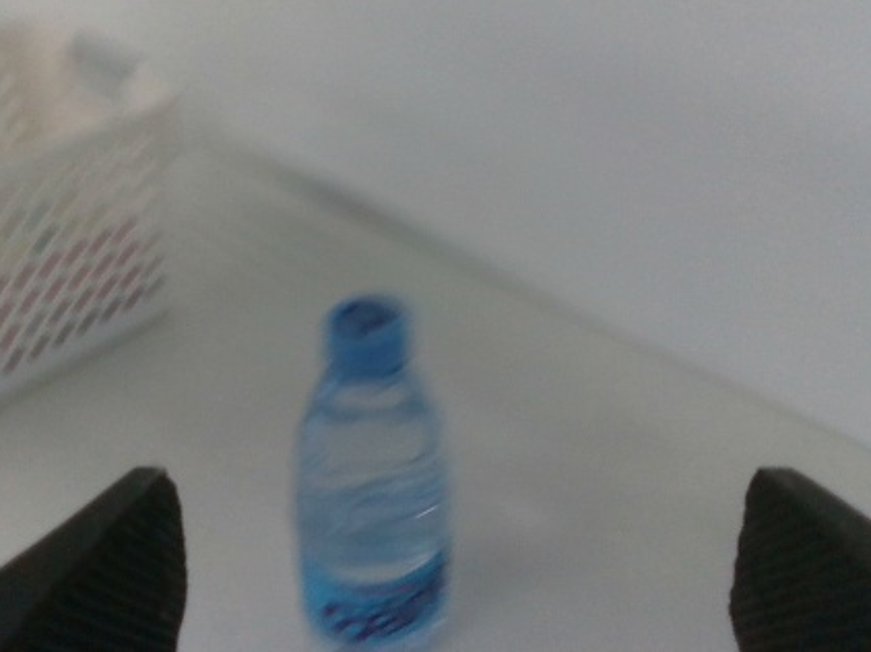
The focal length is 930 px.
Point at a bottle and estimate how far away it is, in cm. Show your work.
Location: (372, 473)
Endpoints: (296, 473), (446, 473)
Size in the image = 446 − 296 = 150 px
Real size ≈ 5.9 cm
Distance = focal length × real size / size in the image = 930 × 5.9 / 150 = 36.6 cm
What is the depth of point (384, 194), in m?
0.699
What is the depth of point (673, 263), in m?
0.554
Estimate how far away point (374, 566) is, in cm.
36.2
